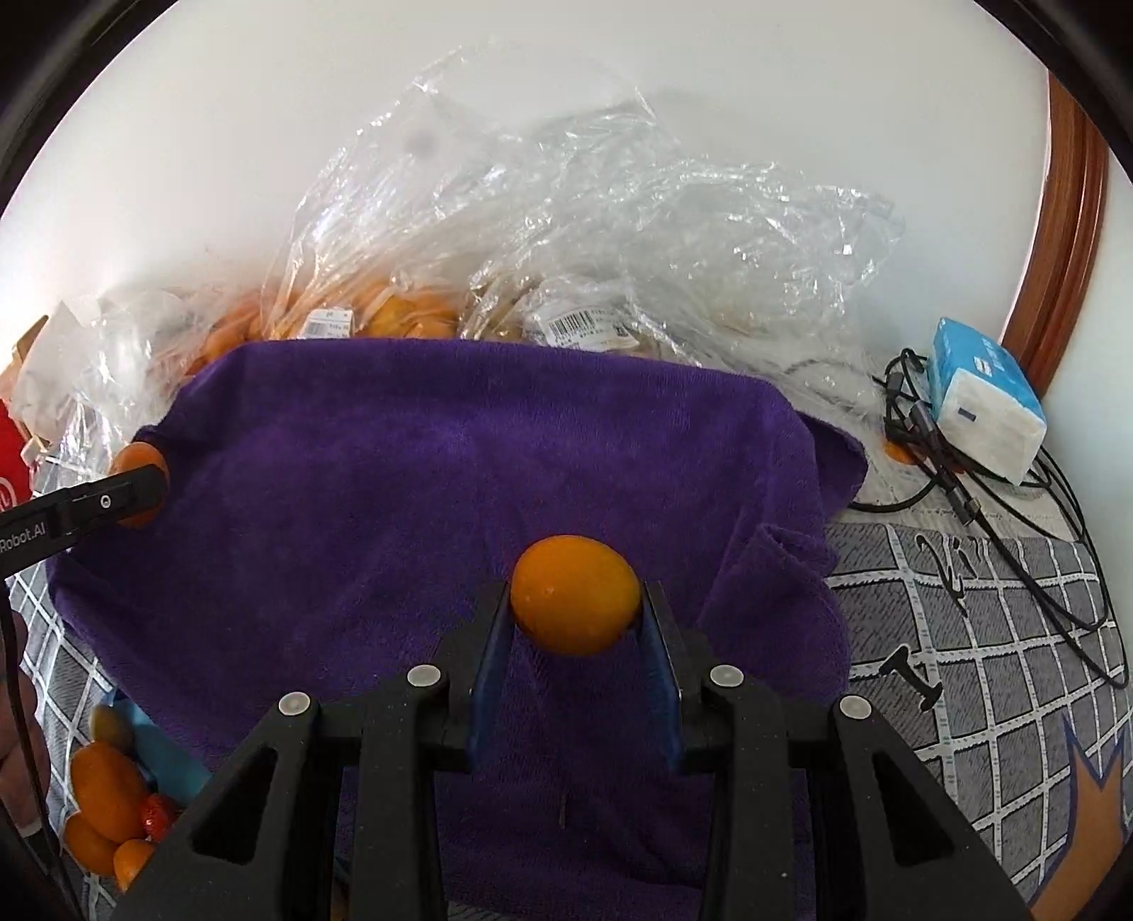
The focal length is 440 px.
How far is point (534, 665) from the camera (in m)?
0.126
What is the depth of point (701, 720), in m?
0.066
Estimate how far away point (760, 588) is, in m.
0.122
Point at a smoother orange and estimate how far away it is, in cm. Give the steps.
Pixel: (576, 596)
Edge pixels: (513, 576), (634, 616)
Span in pixels = √((634 - 513)² + (616 - 576)²) = 127 px
Real span ≈ 3.1 cm
Depth = focal length × real span / span in pixels = 440 × 3.1 / 127 = 10.7 cm
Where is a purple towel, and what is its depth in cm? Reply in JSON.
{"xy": [352, 487], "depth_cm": 18.0}
